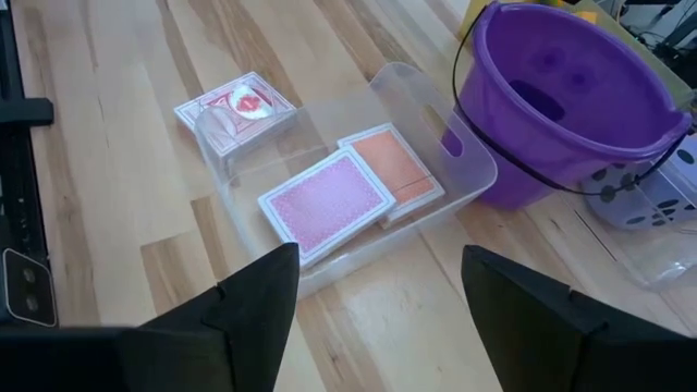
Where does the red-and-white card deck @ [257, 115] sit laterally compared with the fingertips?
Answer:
The horizontal offset in the image from the tool tip to the red-and-white card deck @ [257, 115] is 9 centimetres left.
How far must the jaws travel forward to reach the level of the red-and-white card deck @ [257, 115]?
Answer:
For the fingertips to be even with the red-and-white card deck @ [257, 115], the arm must advance 24 centimetres.
